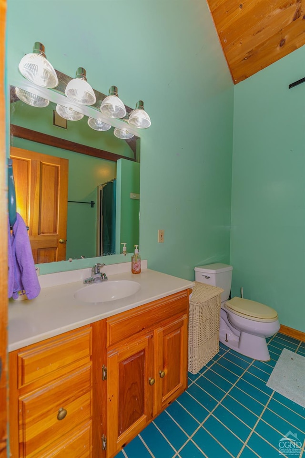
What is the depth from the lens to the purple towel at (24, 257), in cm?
81.7
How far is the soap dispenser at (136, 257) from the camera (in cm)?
147.2
